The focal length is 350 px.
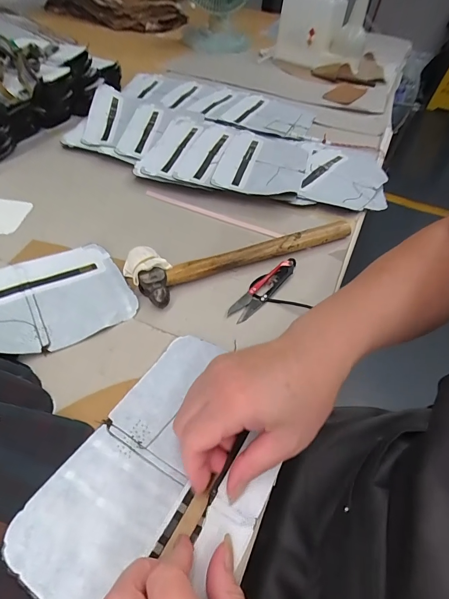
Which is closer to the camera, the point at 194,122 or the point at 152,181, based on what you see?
the point at 152,181

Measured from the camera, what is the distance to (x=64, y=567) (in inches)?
8.12

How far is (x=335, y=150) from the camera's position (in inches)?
26.38

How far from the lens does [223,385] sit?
218mm

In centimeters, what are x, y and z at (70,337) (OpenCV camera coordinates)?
(-14.4, 3.6, 32.7)

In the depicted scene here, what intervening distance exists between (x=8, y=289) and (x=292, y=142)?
1.784 ft

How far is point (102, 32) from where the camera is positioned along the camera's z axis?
84.0 cm

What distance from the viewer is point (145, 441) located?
10.38 inches

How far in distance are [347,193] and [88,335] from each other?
438mm

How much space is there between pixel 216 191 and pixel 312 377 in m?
0.351

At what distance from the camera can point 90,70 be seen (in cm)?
61.0

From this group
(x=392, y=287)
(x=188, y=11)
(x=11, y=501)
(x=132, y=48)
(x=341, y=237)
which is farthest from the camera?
(x=188, y=11)

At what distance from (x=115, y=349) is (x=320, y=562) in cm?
30.5

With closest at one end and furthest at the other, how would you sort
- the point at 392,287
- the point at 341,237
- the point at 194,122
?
the point at 392,287 → the point at 341,237 → the point at 194,122

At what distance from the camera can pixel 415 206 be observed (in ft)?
6.776

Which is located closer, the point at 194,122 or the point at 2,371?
the point at 2,371

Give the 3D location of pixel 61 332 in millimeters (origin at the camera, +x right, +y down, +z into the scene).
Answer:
(-154, 31, 329)

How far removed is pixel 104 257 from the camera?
1.311ft

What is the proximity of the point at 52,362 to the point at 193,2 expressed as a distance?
45.75 inches

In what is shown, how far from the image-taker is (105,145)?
553 mm

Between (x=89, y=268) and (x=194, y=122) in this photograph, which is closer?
(x=89, y=268)

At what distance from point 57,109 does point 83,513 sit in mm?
621

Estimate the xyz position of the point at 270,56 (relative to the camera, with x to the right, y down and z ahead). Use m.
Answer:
(0.139, -0.736, 1.055)
